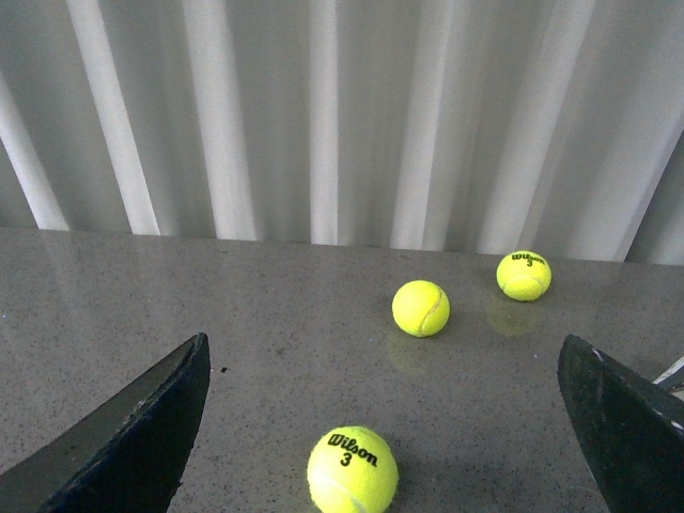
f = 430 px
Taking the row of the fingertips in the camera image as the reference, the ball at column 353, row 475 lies below it.
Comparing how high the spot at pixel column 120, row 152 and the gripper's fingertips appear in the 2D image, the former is higher.
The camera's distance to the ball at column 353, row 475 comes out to 11.7 inches.
